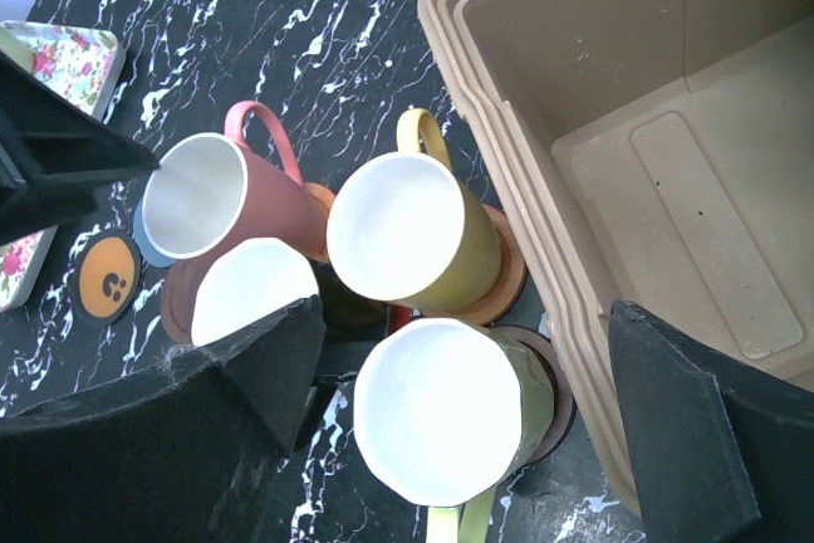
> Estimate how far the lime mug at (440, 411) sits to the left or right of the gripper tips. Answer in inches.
0.6 inches to the left
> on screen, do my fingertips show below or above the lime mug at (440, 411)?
above
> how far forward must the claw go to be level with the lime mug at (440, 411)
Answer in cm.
2.1 centimeters
